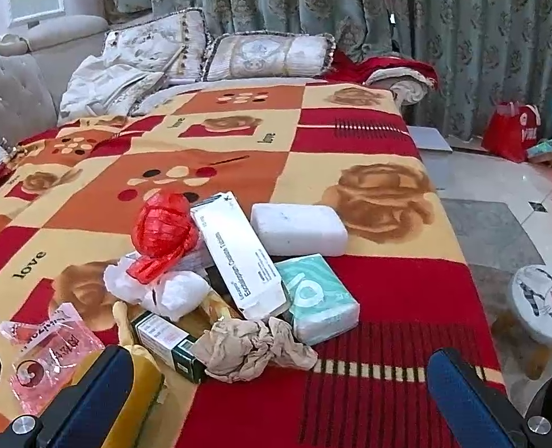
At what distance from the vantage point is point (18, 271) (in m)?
0.356

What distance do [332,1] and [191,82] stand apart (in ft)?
2.785

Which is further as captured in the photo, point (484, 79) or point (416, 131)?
point (484, 79)

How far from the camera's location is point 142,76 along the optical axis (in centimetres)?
155.7

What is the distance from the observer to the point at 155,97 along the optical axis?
1492mm

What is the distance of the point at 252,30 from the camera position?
169.2 centimetres

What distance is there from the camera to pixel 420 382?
0.219 m

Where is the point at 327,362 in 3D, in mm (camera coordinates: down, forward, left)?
(101, 241, -38)

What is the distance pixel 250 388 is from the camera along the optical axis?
22.6 cm

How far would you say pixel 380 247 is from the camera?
349 mm

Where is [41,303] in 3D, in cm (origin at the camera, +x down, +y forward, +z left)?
(8.0, 30.9, 25.3)

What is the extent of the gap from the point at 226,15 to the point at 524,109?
1.757 m

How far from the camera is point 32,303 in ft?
1.011

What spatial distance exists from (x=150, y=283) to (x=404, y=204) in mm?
310

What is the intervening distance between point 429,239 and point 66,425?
366mm

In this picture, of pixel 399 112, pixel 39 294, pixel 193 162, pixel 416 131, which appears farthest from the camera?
pixel 416 131

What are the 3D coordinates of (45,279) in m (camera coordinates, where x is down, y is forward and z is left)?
(0.059, 0.340, 0.268)

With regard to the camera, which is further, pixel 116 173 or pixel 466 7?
pixel 466 7

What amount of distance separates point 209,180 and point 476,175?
1501 mm

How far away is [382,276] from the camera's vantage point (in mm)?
313

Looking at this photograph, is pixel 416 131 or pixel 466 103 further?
pixel 466 103

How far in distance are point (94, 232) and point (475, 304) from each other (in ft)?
1.450

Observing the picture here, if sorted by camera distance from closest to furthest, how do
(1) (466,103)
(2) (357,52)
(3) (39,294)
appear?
(3) (39,294), (2) (357,52), (1) (466,103)
